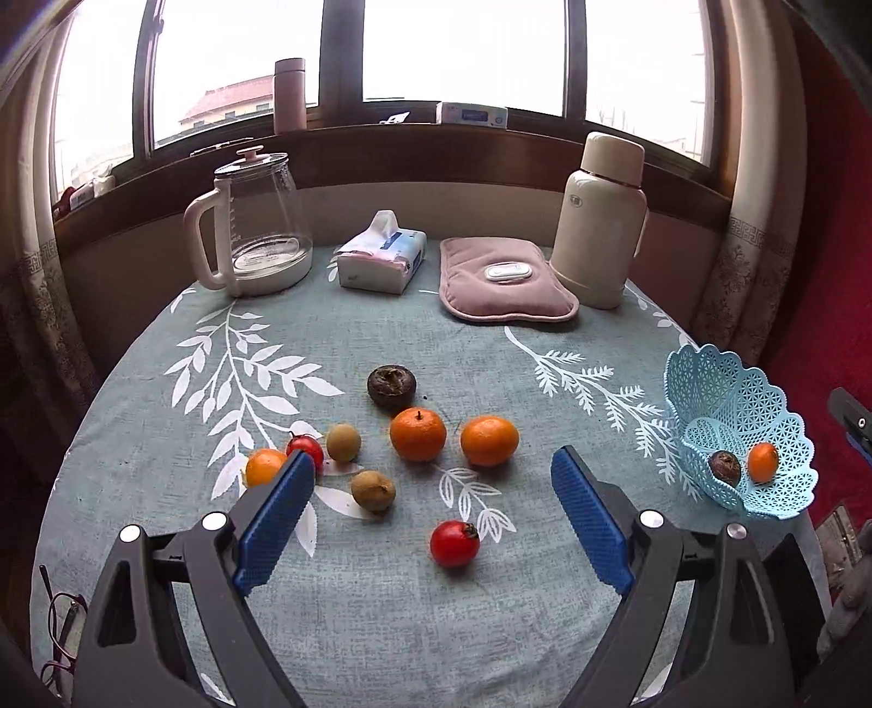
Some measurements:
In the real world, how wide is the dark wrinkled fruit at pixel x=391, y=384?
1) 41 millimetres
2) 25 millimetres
1
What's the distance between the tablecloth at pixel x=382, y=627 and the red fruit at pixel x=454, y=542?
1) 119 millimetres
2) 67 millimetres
2
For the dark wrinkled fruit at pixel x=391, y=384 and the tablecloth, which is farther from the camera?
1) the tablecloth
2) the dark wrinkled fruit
2
